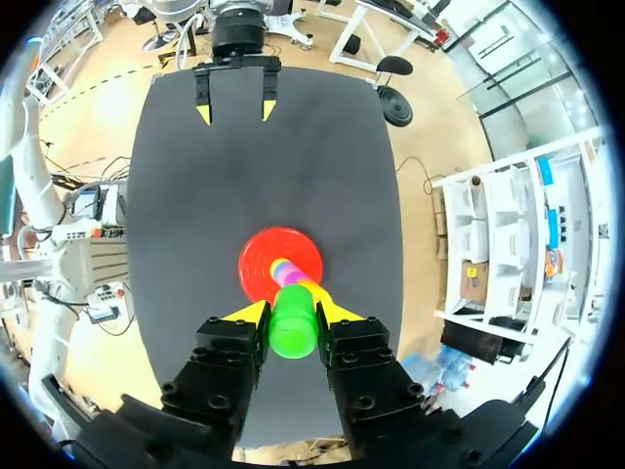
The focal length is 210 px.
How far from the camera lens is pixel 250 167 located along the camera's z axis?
0.421 metres

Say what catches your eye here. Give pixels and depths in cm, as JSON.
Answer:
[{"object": "green cylinder", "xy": [292, 321], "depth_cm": 8.7}]

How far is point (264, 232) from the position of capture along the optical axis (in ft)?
1.318

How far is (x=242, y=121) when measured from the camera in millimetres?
421

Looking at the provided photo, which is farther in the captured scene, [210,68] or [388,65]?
[388,65]

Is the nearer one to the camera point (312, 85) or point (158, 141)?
point (158, 141)

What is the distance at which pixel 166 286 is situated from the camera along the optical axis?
0.367 metres

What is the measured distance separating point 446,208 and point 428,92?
1.347 metres

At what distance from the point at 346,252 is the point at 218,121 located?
0.425 meters

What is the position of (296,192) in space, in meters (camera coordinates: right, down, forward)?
(-0.010, -0.076, 0.437)

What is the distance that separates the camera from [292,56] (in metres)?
1.306

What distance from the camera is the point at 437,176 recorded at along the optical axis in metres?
1.431

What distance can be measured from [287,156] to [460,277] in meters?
1.611

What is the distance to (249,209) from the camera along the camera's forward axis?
416 mm

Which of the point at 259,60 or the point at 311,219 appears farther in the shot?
the point at 311,219

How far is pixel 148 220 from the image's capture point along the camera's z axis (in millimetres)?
367

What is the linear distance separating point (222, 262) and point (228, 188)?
15.4 cm

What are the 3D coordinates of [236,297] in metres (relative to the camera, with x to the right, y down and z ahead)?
(-0.133, 0.144, 0.399)
